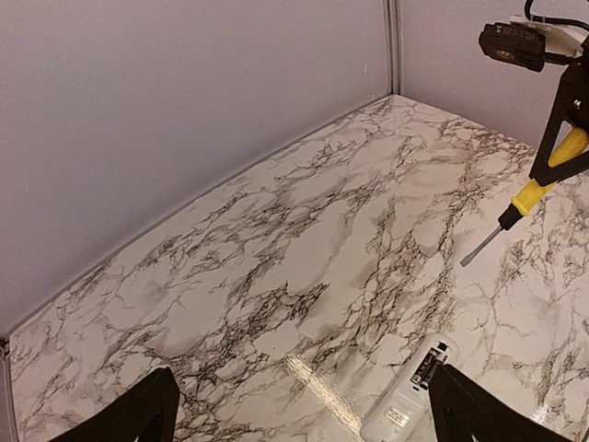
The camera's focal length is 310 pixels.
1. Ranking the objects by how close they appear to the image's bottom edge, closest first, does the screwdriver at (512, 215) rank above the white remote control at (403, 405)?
No.
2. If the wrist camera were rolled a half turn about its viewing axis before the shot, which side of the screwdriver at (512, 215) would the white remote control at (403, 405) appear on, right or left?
Right.
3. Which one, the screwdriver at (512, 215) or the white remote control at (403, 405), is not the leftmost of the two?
The screwdriver.
